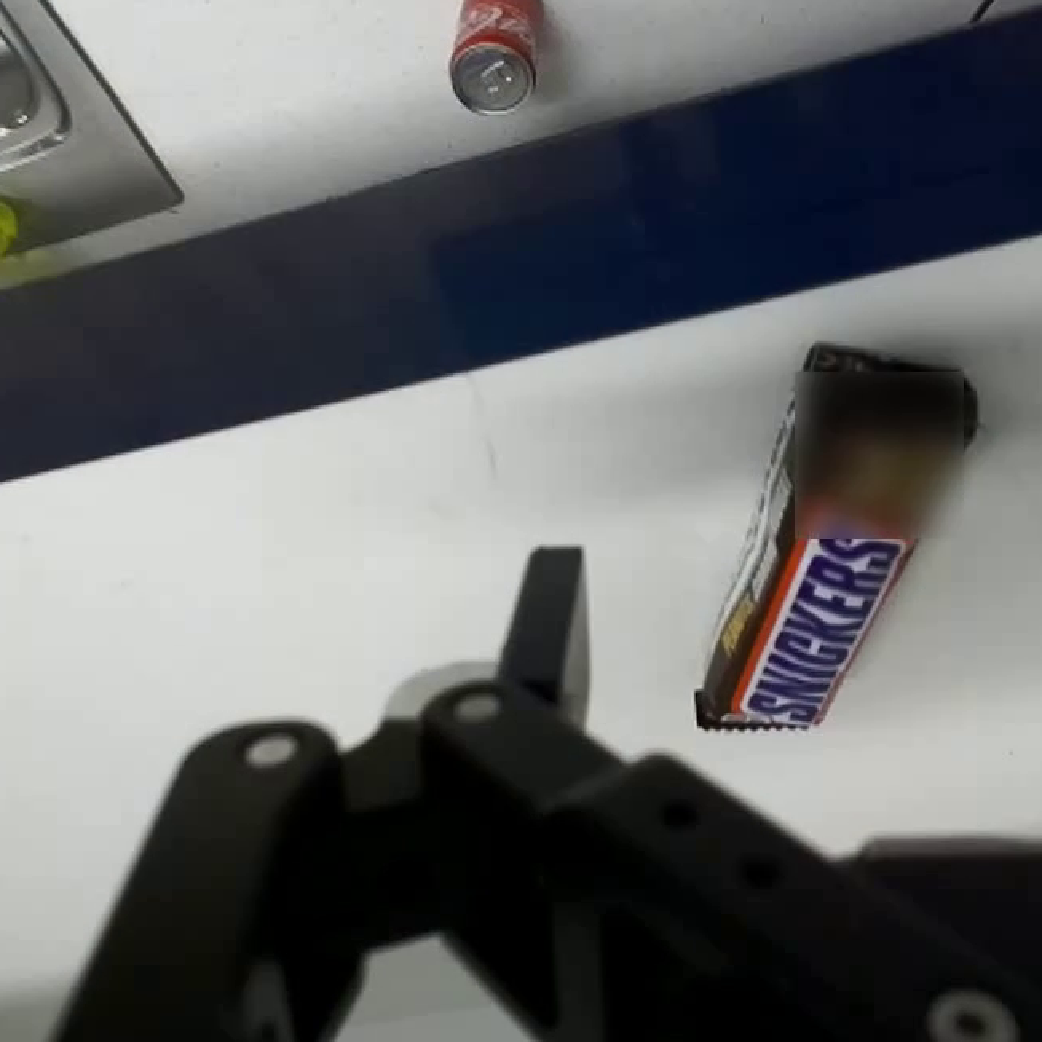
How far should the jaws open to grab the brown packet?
Approximately 1.2in
